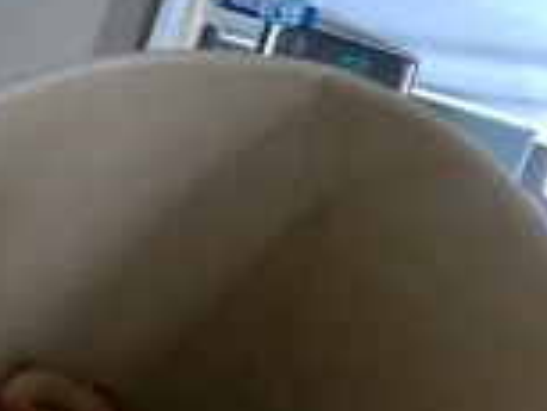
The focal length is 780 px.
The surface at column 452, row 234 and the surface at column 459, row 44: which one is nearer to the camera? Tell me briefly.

The surface at column 452, row 234, I think.

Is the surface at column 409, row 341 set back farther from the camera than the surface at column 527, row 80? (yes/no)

No

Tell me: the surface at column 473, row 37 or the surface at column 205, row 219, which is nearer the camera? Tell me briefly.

The surface at column 205, row 219.

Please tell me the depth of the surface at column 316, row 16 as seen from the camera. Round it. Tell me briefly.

Maybe 1.7 meters.

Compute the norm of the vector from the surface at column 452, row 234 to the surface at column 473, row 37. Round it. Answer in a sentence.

They're about 1.6 meters apart.

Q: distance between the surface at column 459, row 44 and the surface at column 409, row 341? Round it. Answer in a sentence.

The distance is about 1.6 meters.

